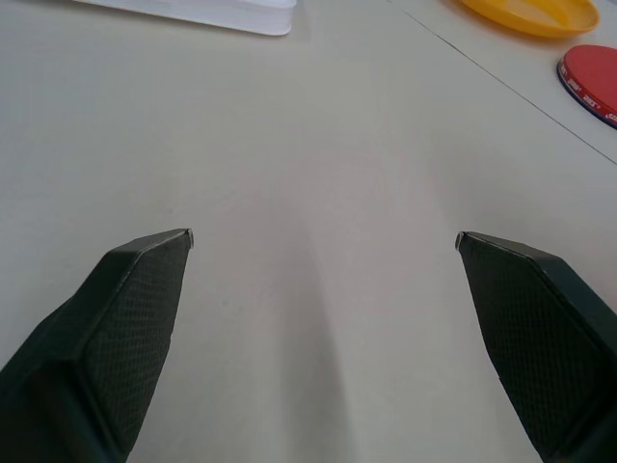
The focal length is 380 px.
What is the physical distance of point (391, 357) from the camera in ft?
0.490

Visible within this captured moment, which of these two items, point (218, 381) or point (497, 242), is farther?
point (218, 381)

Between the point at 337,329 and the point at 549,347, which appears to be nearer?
the point at 549,347

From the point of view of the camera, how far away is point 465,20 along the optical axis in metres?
0.369

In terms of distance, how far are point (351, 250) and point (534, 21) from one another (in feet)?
1.104

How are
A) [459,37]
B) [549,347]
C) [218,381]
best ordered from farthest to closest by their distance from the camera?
[459,37] > [218,381] > [549,347]

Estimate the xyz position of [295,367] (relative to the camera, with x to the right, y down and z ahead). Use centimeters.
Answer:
(-0.3, 5.0, 13.9)

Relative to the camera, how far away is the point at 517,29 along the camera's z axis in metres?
0.365

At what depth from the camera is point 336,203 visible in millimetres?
189

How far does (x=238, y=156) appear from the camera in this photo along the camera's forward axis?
0.189 m

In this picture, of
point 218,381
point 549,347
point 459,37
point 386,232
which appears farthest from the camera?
point 459,37

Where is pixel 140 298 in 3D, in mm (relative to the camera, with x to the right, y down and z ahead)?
(-30, 12, 70)

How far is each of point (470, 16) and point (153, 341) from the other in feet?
1.411

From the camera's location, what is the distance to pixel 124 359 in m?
0.064

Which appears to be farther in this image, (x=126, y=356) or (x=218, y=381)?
(x=218, y=381)

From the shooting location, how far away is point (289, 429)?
12.6cm

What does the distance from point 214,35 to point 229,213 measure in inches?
5.55

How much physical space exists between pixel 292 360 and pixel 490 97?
26.5 cm

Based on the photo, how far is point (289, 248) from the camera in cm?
16.6

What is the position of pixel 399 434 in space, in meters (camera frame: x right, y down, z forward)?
(0.034, 0.071, 0.132)

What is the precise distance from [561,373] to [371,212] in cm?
13.4

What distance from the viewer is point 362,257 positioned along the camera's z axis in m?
0.175

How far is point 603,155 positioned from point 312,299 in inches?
10.56
